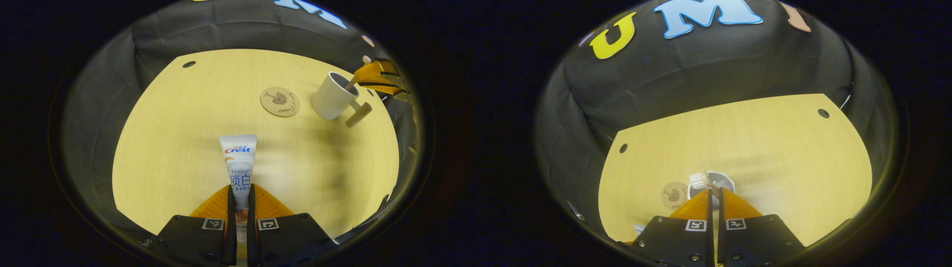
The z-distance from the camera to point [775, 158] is 27.3 cm.
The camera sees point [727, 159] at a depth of 31.0 cm.
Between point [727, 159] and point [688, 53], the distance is 41.9 cm.
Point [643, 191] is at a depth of 29.1 cm.
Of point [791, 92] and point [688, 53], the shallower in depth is point [688, 53].
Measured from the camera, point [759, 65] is 33.3 cm away.
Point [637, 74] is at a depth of 35.7 cm.
